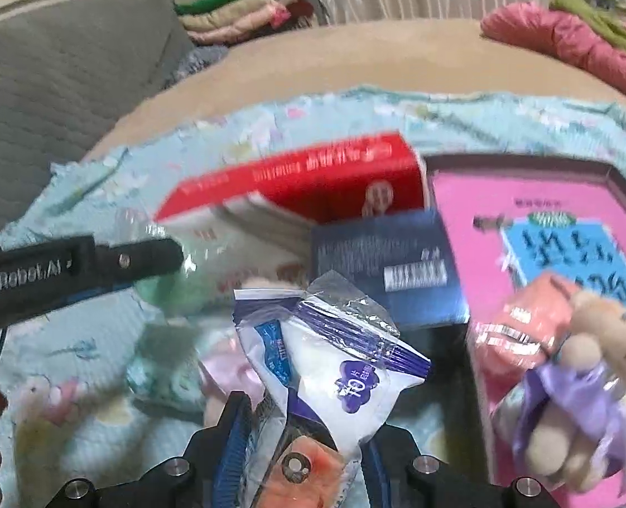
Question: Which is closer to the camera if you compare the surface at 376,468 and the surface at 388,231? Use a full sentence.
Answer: Of the surface at 376,468 and the surface at 388,231, the one in front from the camera's view is the surface at 376,468.

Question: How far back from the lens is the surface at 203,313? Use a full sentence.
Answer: Seen from the camera, the surface at 203,313 lies at a depth of 249 mm.

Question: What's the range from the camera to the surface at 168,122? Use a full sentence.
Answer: From the lens, the surface at 168,122 is about 668 mm away.

